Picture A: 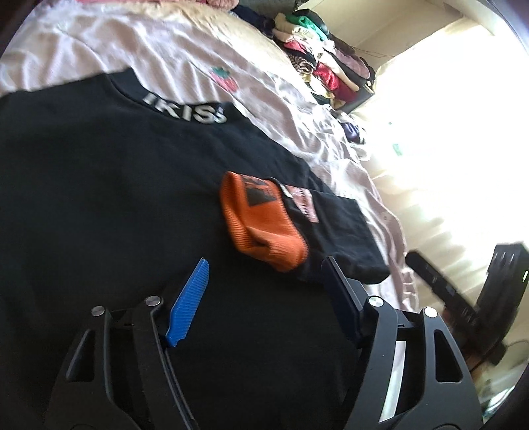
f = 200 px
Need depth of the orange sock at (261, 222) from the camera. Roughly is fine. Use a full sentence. In camera coordinates, the orange sock at (261, 222) has a depth of 6 inches.
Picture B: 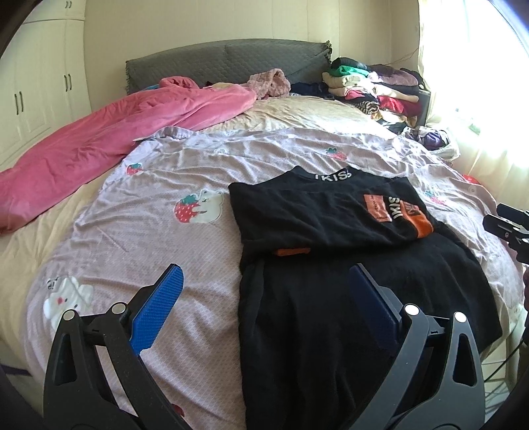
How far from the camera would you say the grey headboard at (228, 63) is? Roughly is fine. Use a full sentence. In camera coordinates, the grey headboard at (228, 63) has a depth of 62 inches.
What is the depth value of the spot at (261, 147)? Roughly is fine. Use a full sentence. The depth of the spot at (261, 147) is 20 inches.
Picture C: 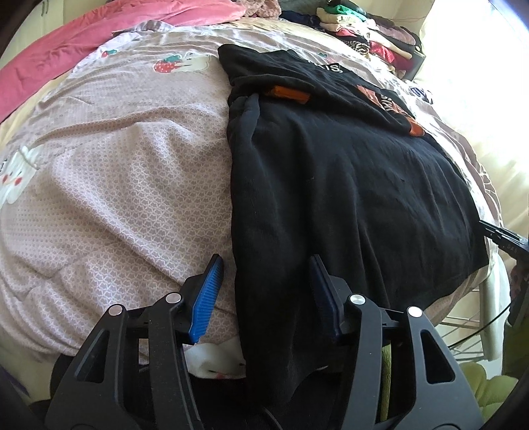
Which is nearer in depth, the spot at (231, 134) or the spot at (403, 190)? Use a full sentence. When the spot at (231, 134) and the spot at (403, 190) are compared by distance to the camera, the closer is the spot at (231, 134).
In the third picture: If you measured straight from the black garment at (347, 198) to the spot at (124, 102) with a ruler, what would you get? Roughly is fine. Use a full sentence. A string stretched from the black garment at (347, 198) to the spot at (124, 102) would measure 10 inches.
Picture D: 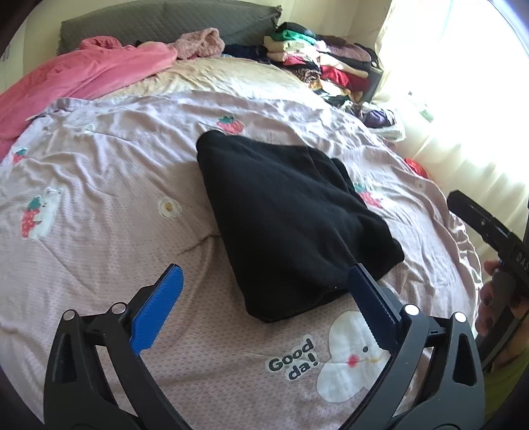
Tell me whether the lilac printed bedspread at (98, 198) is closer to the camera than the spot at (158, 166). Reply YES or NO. YES.
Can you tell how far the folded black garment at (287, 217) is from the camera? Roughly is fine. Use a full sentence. The folded black garment at (287, 217) is at a depth of 7 inches.
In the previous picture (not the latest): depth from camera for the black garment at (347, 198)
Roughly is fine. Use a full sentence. Judging by eye, the black garment at (347, 198) is 6 inches from the camera.
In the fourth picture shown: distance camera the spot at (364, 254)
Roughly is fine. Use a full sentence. The camera is separated from the spot at (364, 254) by 7 inches.
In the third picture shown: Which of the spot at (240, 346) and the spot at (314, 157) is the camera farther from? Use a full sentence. Comparing the spot at (240, 346) with the spot at (314, 157), the object at greater depth is the spot at (314, 157).
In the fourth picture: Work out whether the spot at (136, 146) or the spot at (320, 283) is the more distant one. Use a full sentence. For the spot at (136, 146) versus the spot at (320, 283), the deeper object is the spot at (136, 146).
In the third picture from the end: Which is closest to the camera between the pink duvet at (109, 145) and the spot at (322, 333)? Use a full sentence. In the depth comparison of the pink duvet at (109, 145) and the spot at (322, 333), the closer one is the spot at (322, 333).
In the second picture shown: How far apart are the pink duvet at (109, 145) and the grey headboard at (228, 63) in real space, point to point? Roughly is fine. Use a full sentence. The real-world distance between the pink duvet at (109, 145) and the grey headboard at (228, 63) is approximately 63 inches.
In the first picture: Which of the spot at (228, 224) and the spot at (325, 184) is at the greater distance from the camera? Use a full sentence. From the camera's viewpoint, the farther of the spot at (228, 224) and the spot at (325, 184) is the spot at (325, 184).
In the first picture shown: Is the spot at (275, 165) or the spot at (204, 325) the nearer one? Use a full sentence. Of the spot at (204, 325) and the spot at (275, 165), the one nearer the lens is the spot at (204, 325).
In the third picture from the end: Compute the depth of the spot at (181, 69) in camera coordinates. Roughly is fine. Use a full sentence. Along the camera's viewing axis, the spot at (181, 69) is 61 inches out.
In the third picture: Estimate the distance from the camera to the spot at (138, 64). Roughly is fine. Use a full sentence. The spot at (138, 64) appears at a camera distance of 9 inches.
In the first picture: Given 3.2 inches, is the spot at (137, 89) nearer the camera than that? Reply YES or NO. NO.
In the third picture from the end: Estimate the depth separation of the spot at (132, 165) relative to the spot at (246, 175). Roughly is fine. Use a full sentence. The distance from the camera to the spot at (132, 165) exceeds that to the spot at (246, 175) by 4 inches.
